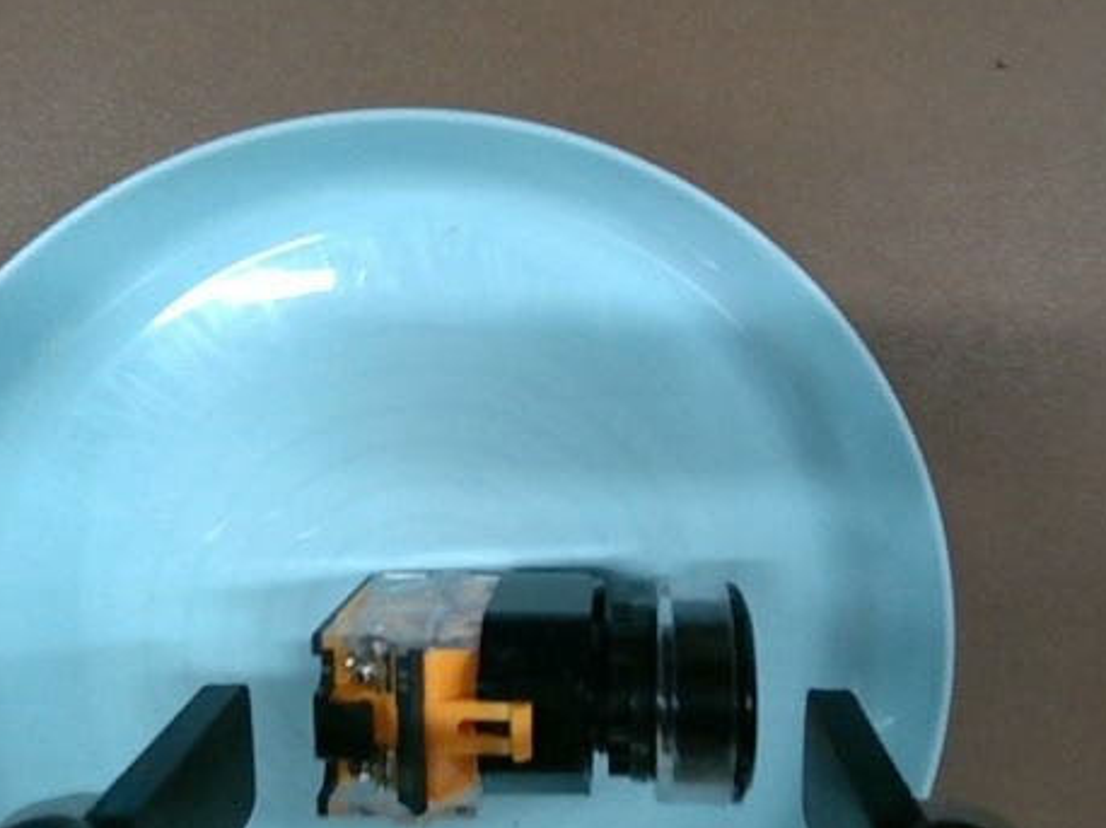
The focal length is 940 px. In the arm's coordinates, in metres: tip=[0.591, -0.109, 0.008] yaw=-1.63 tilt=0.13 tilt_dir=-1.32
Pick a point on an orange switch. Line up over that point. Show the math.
Orange switch: pixel (534, 689)
Going straight down, the gripper lands at: (528, 740)
Offset right in the image ≈ 0.000 m
Offset up in the image ≈ 0.018 m
Image right, in the arm's axes = (cos(yaw), sin(yaw)) = (cos(-1.63), sin(-1.63)) = (-0.059, -0.998)
Image up, in the arm's axes = (-sin(yaw), cos(yaw)) = (0.998, -0.059)
Move = offset right × image right + offset up × image up = 0.000 × (-0.059, -0.998) + 0.018 × (0.998, -0.059) = (0.018, -0.001) m
Goal = tip + move = (0.591, -0.109) + (0.018, -0.001) = (0.609, -0.110) m
Distance to move = √(0.018² + (-0.001)²) = 0.018 m
Lined up before the move (within 0.02 m)? 0.018 < 0.02, so yes
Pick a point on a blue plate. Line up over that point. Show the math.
Blue plate: pixel (385, 351)
Going straight down, the gripper lands at: (528, 740)
Offset right in the image ≈ -0.023 m
Offset up in the image ≈ 0.069 m
Image right, in the arm's axes = (cos(yaw), sin(yaw)) = (cos(-1.63), sin(-1.63)) = (-0.059, -0.998)
Image up, in the arm's axes = (-sin(yaw), cos(yaw)) = (0.998, -0.059)
Move = offset right × image right + offset up × image up = -0.023 × (-0.059, -0.998) + 0.069 × (0.998, -0.059) = (0.070, 0.019) m
Goal = tip + move = (0.591, -0.109) + (0.070, 0.019) = (0.661, -0.090) m
Distance to move = √(0.070² + 0.019²) = 0.073 m
Lined up before the move (within 0.02 m)? 0.073 ≥ 0.02, so no
